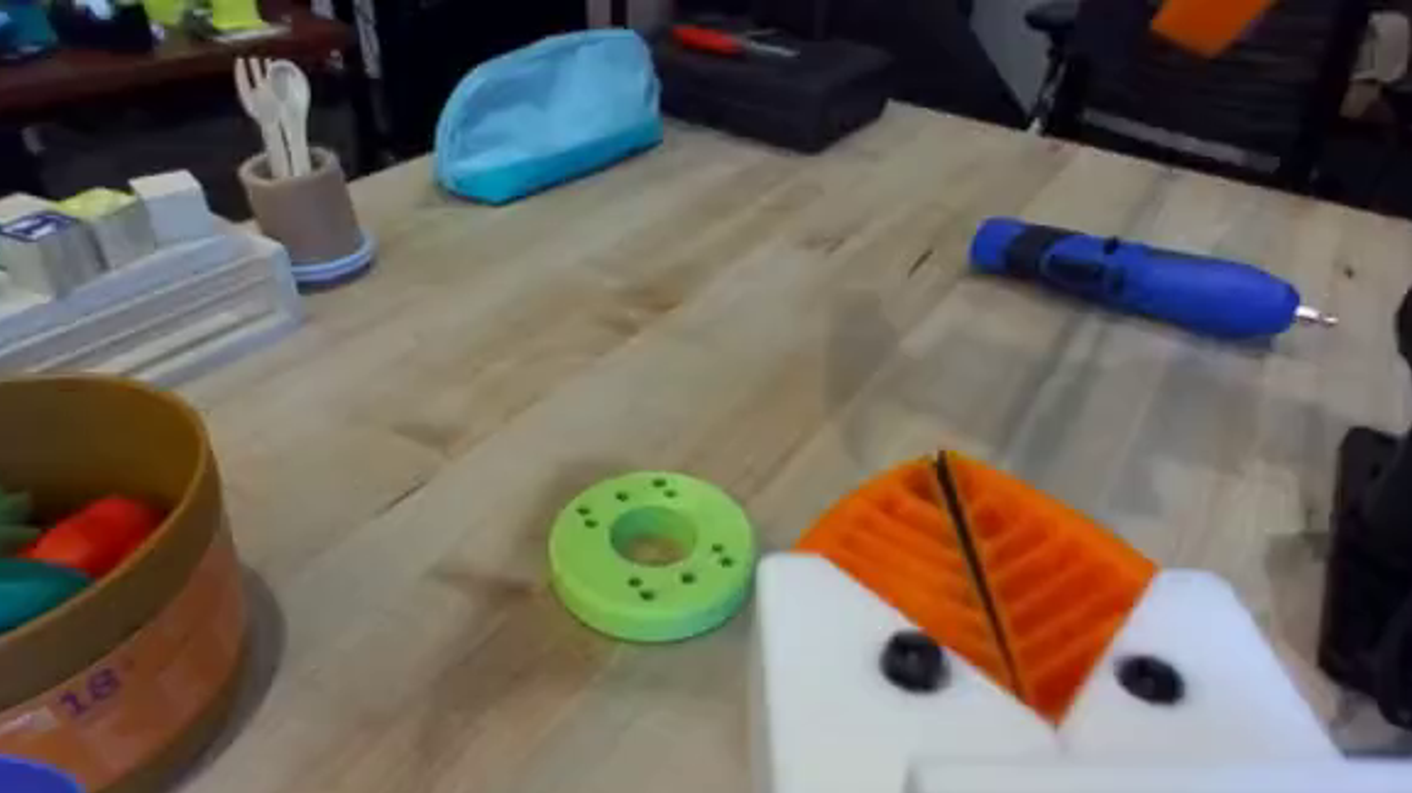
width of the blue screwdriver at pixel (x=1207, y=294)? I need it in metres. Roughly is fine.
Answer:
0.04 metres
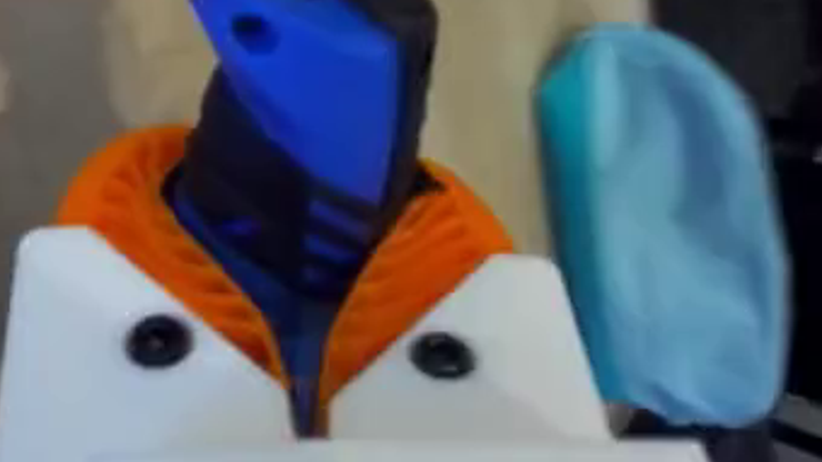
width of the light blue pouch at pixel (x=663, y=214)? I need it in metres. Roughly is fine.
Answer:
0.10 metres
